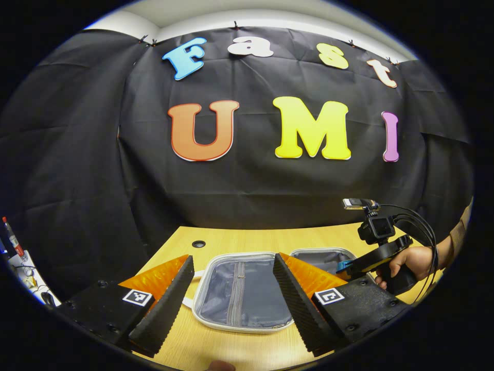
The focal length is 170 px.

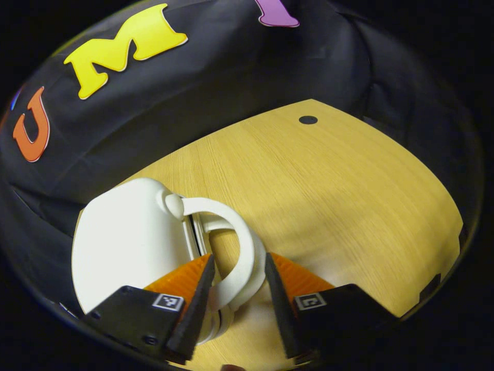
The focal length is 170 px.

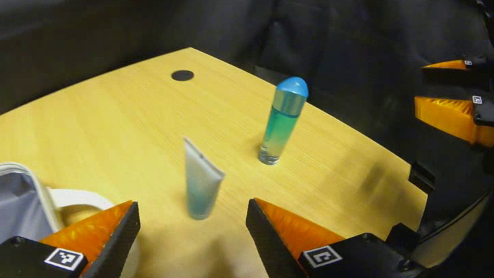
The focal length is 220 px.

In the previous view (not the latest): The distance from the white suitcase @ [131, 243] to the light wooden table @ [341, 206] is 0.311 metres.
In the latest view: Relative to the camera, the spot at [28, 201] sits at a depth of 0.167 metres.
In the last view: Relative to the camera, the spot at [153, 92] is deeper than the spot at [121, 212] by 0.307 metres.
